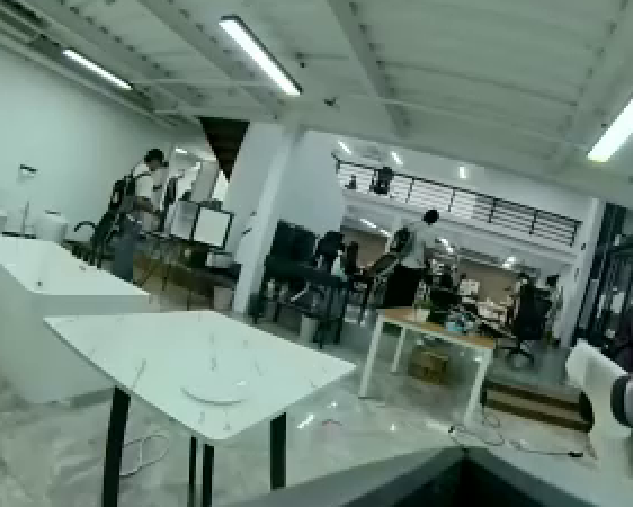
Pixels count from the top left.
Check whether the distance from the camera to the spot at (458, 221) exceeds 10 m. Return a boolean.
False
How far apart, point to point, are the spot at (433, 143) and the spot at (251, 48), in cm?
222.9 cm.
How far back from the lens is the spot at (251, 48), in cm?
292.9 cm.
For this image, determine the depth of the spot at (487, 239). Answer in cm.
491.5 cm.
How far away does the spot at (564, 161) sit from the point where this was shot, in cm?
299.0 cm.
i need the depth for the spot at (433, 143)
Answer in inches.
152.0 in.
